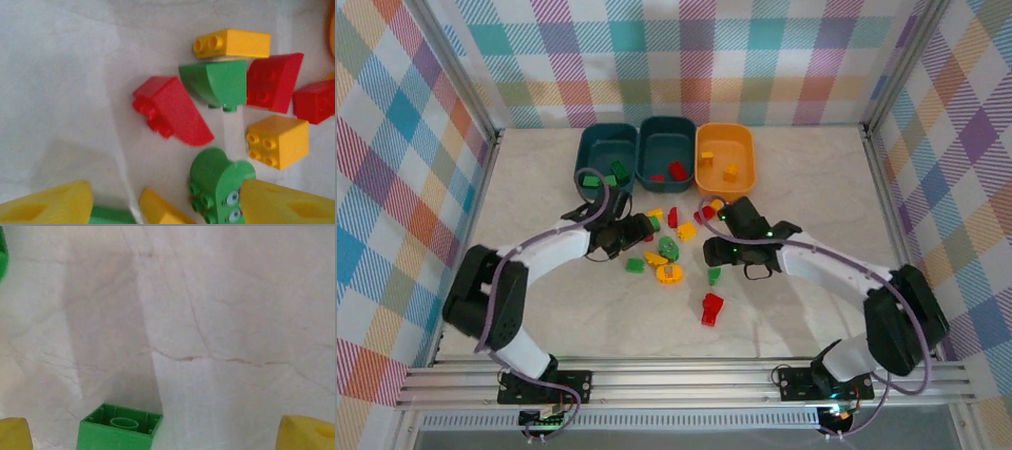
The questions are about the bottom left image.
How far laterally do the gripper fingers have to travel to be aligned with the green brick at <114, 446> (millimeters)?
left 15 millimeters
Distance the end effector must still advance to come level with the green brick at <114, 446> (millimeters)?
37 millimeters
